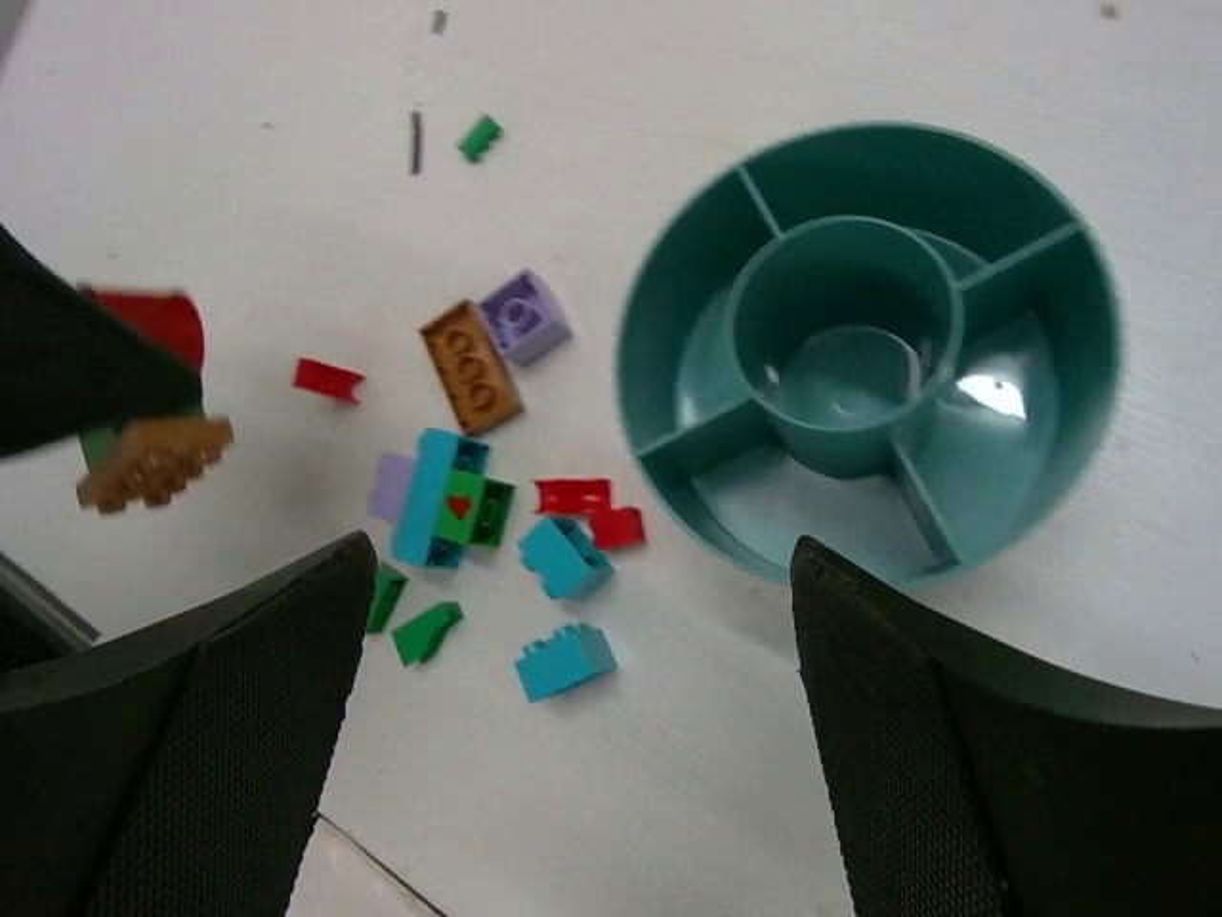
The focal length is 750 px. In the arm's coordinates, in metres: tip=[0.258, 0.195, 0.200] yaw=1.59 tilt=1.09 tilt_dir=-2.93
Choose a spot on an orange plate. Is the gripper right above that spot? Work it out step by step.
Orange plate: at (472, 373)
Spot straight below the gripper: (746, 578)
Error right in the image: about -0.130 m
Error up in the image: about 0.101 m
Image right, in the arm's axes = (cos(yaw), sin(yaw)) = (cos(1.59), sin(1.59)) = (-0.019, 1.000)
Image up, in the arm's axes = (-sin(yaw), cos(yaw)) = (-1.000, -0.019)
Move = error right * image right + error up * image up = -0.130 * (-0.019, 1.000) + 0.101 * (-1.000, -0.019) = (-0.099, -0.132) m
New position = tip + move = (0.258, 0.195) + (-0.099, -0.132) = (0.159, 0.063) m
Distance to move = sqrt((-0.099)^2 + (-0.132)^2) = 0.165 m
Lined up (within 0.02 m)? 0.165 >= 0.02, so no
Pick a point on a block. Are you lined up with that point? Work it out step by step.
Block: at (558, 663)
Spot straight below the gripper: (746, 578)
Error right in the image: about -0.075 m
Error up in the image: about -0.036 m
Image right, in the arm's axes = (cos(yaw), sin(yaw)) = (cos(1.59), sin(1.59)) = (-0.019, 1.000)
Image up, in the arm's axes = (-sin(yaw), cos(yaw)) = (-1.000, -0.019)
Move = error right * image right + error up * image up = -0.075 * (-0.019, 1.000) + (-0.036) * (-1.000, -0.019) = (0.037, -0.074) m
New position = tip + move = (0.258, 0.195) + (0.037, -0.074) = (0.295, 0.121) m
Distance to move = sqrt(0.037^2 + (-0.074)^2) = 0.083 m
Lined up (within 0.02 m)? 0.083 >= 0.02, so no
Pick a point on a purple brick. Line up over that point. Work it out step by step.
Purple brick: at (524, 319)
Spot straight below the gripper: (746, 578)
Error right in the image: about -0.099 m
Error up in the image: about 0.121 m
Image right, in the arm's axes = (cos(yaw), sin(yaw)) = (cos(1.59), sin(1.59)) = (-0.019, 1.000)
Image up, in the arm's axes = (-sin(yaw), cos(yaw)) = (-1.000, -0.019)
Move = error right * image right + error up * image up = -0.099 * (-0.019, 1.000) + 0.121 * (-1.000, -0.019) = (-0.119, -0.101) m
New position = tip + move = (0.258, 0.195) + (-0.119, -0.101) = (0.139, 0.094) m
Distance to move = sqrt((-0.119)^2 + (-0.101)^2) = 0.156 m
Lined up already (within 0.02 m)? 0.156 >= 0.02, so no
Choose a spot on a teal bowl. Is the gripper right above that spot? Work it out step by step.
Teal bowl: at (871, 325)
Spot straight below the gripper: (746, 578)
Error right in the image: about 0.057 m
Error up in the image: about 0.096 m
Image right, in the arm's axes = (cos(yaw), sin(yaw)) = (cos(1.59), sin(1.59)) = (-0.019, 1.000)
Image up, in the arm's axes = (-sin(yaw), cos(yaw)) = (-1.000, -0.019)
Move = error right * image right + error up * image up = 0.057 * (-0.019, 1.000) + 0.096 * (-1.000, -0.019) = (-0.097, 0.055) m
New position = tip + move = (0.258, 0.195) + (-0.097, 0.055) = (0.161, 0.250) m
Distance to move = sqrt((-0.097)^2 + 0.055^2) = 0.112 m
Lined up (within 0.02 m)? 0.112 >= 0.02, so no
